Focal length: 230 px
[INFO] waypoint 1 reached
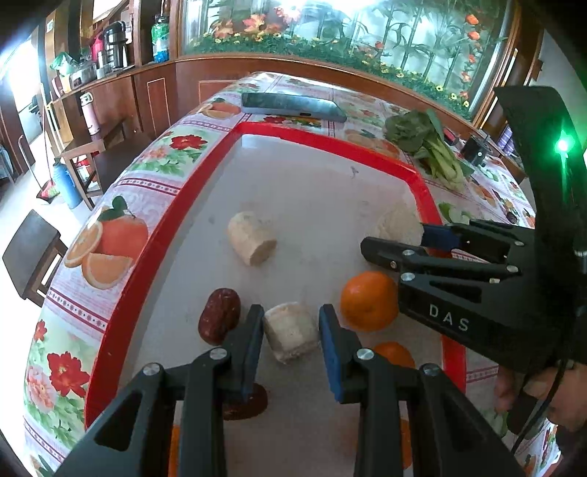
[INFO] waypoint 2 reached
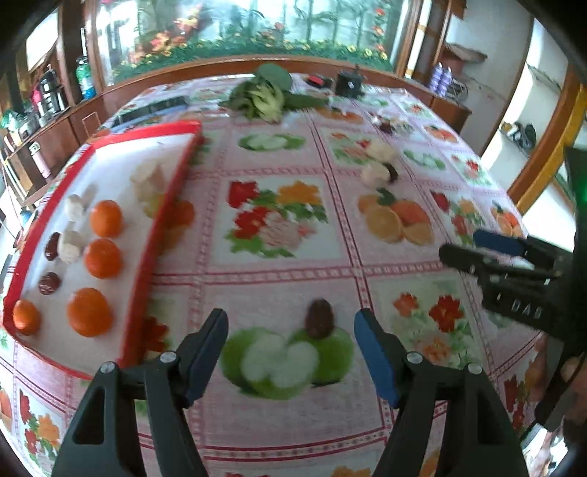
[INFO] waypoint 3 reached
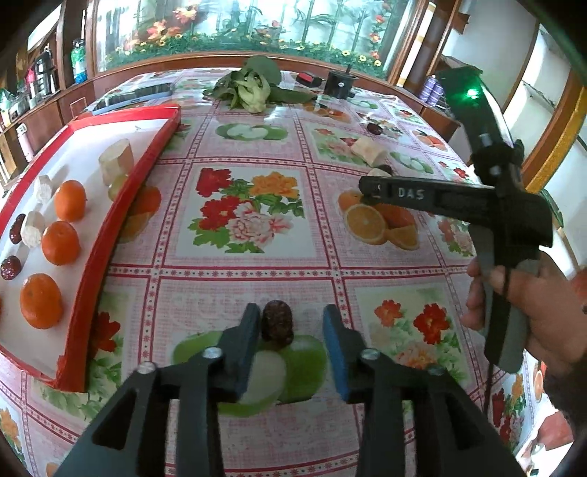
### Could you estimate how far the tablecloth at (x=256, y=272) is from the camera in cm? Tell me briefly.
Depth: 14.1cm.

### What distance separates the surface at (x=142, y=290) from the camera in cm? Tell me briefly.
Somewhere near 11.7cm.

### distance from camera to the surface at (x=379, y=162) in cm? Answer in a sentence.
It's 24.5cm away.

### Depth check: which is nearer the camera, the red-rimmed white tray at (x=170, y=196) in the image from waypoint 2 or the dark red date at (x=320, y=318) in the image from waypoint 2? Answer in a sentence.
It's the dark red date.

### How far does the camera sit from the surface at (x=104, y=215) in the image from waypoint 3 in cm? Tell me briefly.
Roughly 13.5cm from the viewpoint.

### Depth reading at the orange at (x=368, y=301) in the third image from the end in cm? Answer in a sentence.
That's 11.4cm.

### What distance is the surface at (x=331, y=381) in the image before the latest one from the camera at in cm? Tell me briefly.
12.4cm, roughly.

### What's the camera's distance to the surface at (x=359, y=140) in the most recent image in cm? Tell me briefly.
Estimated at 23.5cm.

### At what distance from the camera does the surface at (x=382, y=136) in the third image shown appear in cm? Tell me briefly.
32.1cm or so.

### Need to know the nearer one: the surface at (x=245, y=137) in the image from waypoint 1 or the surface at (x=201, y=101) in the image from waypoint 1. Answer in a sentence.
The surface at (x=245, y=137) in the image from waypoint 1 is closest.

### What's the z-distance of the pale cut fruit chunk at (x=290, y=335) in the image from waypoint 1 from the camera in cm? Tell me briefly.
About 10.0cm from the camera.

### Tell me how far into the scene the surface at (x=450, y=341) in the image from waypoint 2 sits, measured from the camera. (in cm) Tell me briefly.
14.0cm.

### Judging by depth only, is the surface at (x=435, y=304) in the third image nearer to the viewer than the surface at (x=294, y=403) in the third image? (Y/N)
N

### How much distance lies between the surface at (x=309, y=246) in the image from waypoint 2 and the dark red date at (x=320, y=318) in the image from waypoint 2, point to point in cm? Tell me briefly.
Straight line: 6.3cm.

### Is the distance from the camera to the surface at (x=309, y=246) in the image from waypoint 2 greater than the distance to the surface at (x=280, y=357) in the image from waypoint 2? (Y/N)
Y

